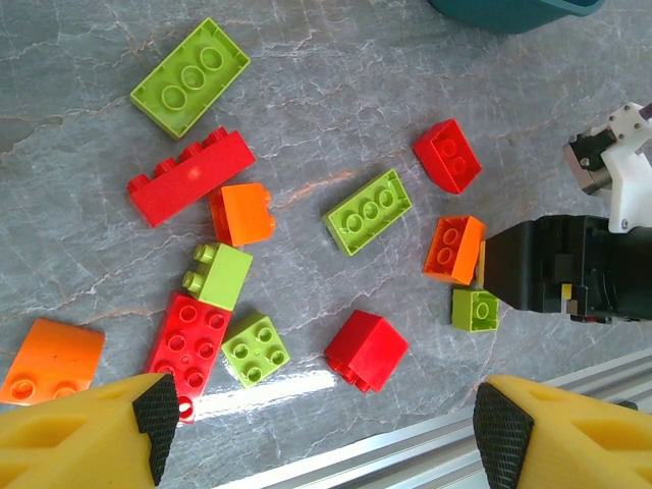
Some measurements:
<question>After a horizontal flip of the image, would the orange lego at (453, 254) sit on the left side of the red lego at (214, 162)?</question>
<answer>Yes</answer>
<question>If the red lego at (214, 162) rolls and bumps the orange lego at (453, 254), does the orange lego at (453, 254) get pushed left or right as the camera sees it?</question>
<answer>Right</answer>
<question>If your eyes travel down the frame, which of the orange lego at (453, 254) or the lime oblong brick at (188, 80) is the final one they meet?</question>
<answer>The orange lego</answer>
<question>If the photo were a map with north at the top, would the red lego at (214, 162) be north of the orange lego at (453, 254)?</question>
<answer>Yes</answer>
